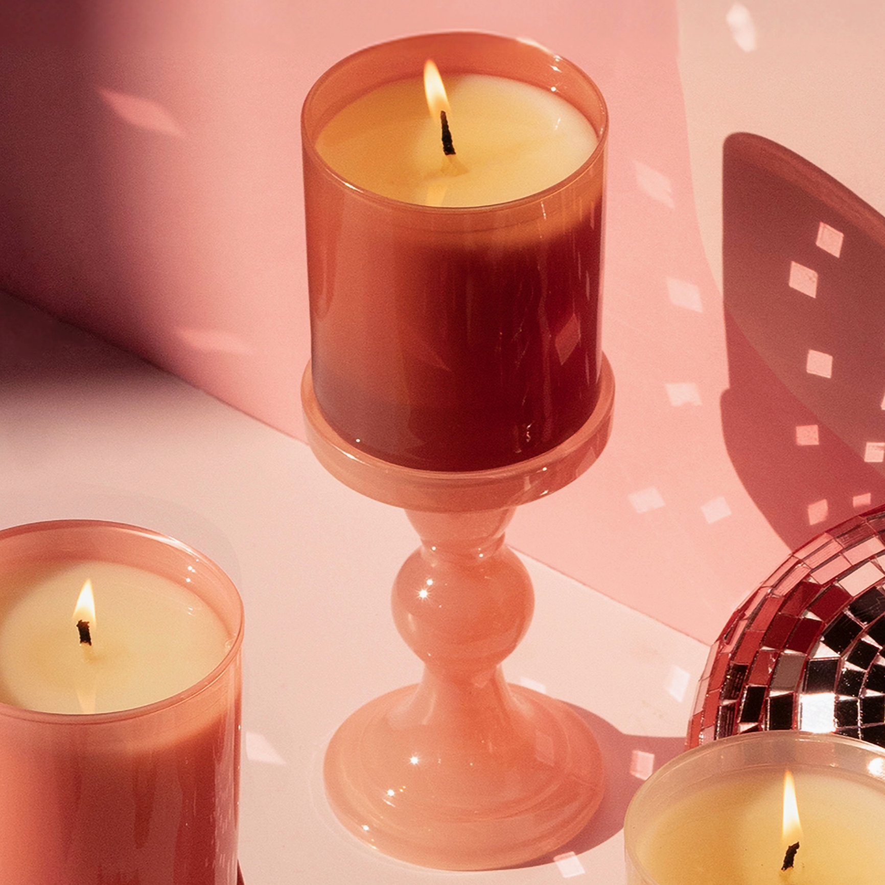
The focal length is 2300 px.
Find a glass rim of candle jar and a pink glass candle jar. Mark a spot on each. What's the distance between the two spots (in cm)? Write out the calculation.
Glass rim of candle jar: pixel (471, 63), depth ≈ 63.1 cm
Pink glass candle jar: pixel (458, 270), depth ≈ 58.0 cm
Difference across the image ≈ 6.1 cm
Depth difference = 63.1 - 58.0 = 5.1 cm
Total distance = √(difference across the image² + depth difference²) = √(6.1² + 5.1²) = 8.0 cm
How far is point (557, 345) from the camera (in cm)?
60.5
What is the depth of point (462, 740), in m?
0.709
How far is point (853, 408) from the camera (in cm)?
66.4
